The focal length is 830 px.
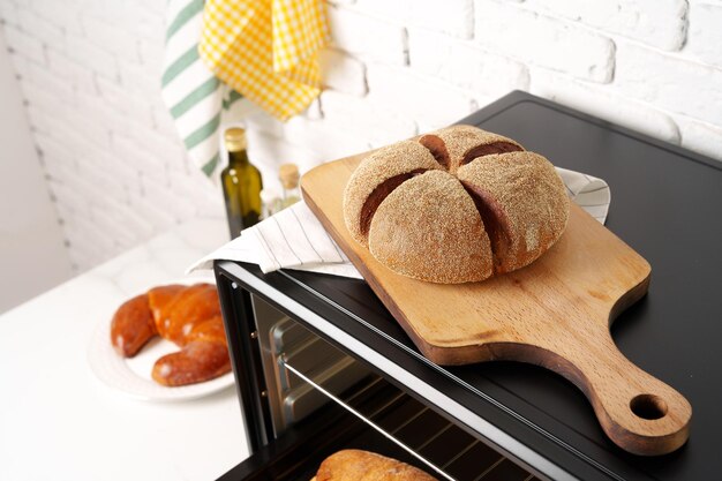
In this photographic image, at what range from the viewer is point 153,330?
1.49 meters

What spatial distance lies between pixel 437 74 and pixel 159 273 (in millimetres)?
782

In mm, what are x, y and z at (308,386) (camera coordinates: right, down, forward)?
(-66, 185, 1048)

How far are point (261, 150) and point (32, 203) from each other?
113 cm

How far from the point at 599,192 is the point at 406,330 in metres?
0.31

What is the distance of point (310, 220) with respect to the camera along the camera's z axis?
3.03 ft

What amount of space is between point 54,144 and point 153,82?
67cm

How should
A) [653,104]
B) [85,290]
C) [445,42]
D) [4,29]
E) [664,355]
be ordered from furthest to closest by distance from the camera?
[4,29] > [85,290] > [445,42] > [653,104] > [664,355]

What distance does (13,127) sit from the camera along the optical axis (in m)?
2.43

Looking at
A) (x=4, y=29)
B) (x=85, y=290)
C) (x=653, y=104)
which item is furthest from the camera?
(x=4, y=29)

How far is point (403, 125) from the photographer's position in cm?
142

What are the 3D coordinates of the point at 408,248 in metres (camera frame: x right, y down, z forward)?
(0.04, 0.01, 0.74)

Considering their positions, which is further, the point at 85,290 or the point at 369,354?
the point at 85,290

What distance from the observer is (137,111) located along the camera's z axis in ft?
6.71

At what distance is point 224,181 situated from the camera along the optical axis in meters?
1.54

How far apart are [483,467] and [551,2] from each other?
60cm

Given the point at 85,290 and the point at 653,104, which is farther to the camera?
the point at 85,290

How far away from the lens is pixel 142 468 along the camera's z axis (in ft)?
4.17

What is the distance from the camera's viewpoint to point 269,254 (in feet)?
2.84

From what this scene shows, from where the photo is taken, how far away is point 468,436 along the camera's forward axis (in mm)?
995

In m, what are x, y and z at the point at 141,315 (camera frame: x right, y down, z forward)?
(-0.39, 0.13, 1.48)

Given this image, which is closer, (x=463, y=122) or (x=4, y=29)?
(x=463, y=122)

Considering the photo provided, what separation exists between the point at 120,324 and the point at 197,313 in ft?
0.48
